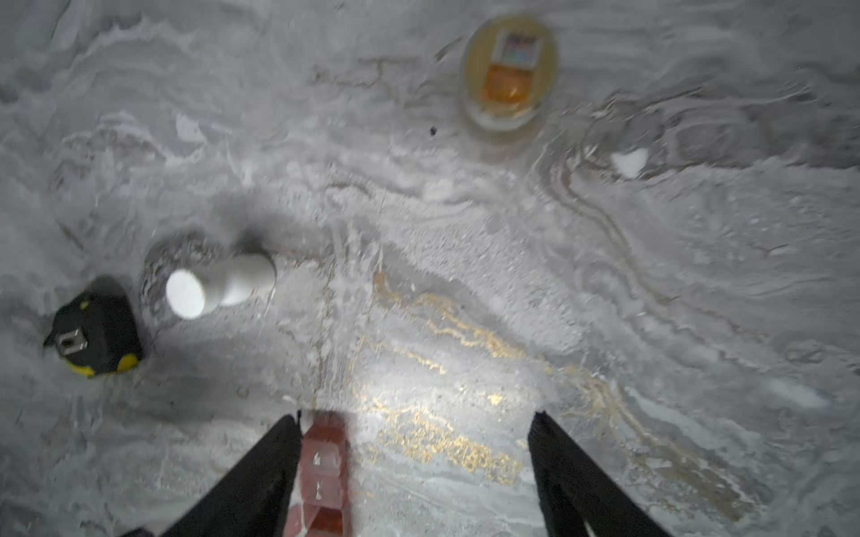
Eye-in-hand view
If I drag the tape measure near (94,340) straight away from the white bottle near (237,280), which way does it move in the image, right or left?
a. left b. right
a

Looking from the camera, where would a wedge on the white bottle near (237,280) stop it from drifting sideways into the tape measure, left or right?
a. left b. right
a

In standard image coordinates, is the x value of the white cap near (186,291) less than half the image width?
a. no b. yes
b

